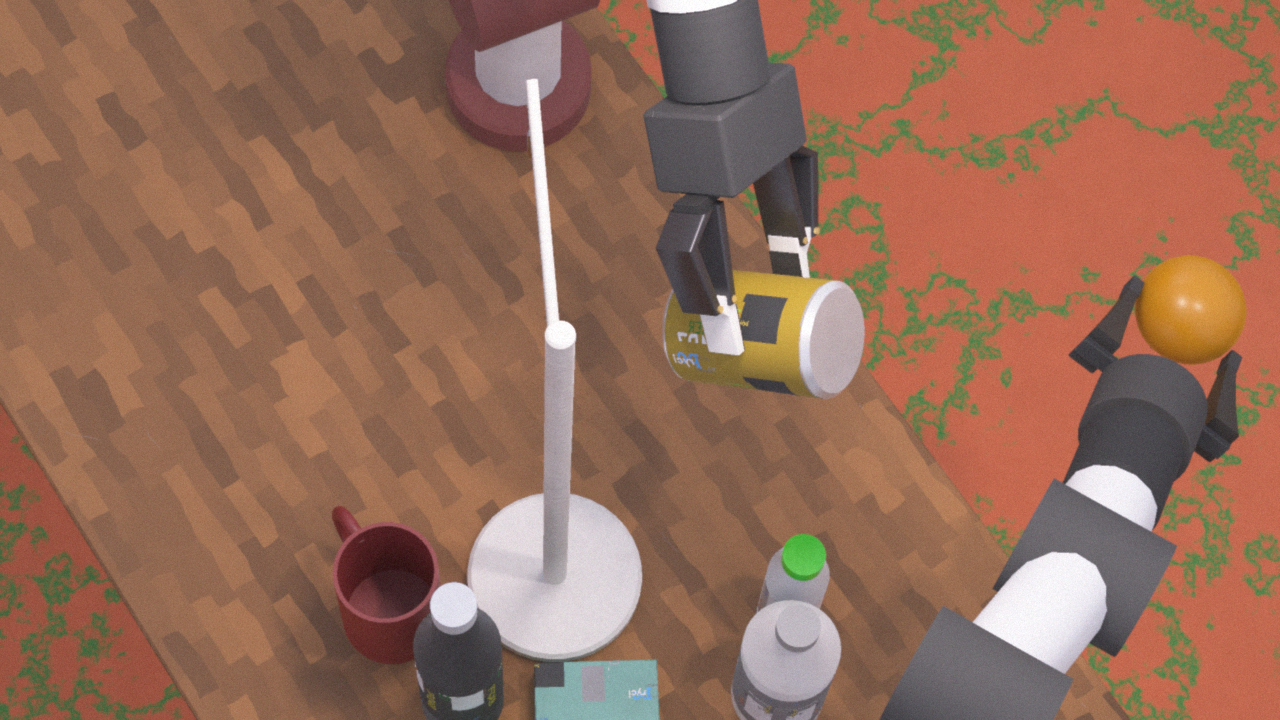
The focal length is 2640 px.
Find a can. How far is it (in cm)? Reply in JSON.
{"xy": [777, 335], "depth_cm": 162.2}
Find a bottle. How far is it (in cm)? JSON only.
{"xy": [785, 663], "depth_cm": 179.4}
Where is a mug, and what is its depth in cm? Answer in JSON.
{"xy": [383, 585], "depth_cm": 194.8}
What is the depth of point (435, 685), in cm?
179.0
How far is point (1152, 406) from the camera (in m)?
1.792
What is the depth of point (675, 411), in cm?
201.4
